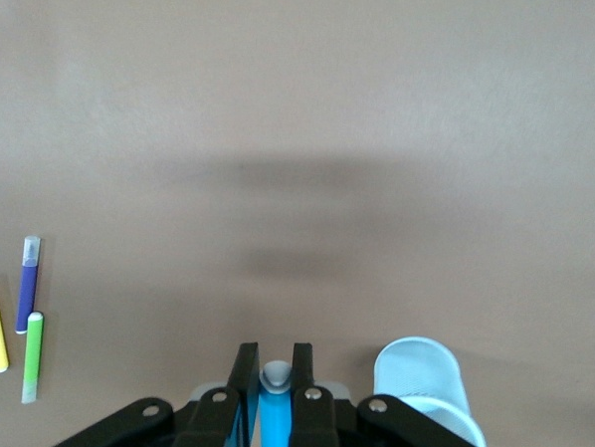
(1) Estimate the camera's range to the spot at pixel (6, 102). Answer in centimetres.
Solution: 44.3 centimetres or so.
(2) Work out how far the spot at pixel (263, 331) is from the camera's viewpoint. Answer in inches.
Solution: Its depth is about 16.3 inches.
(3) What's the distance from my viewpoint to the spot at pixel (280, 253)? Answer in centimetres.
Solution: 39.4 centimetres, roughly.
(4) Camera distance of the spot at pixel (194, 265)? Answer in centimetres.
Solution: Maybe 42.1 centimetres.
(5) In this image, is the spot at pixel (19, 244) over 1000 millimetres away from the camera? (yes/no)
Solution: No
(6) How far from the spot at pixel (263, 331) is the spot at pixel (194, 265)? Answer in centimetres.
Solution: It comes to 10.3 centimetres.
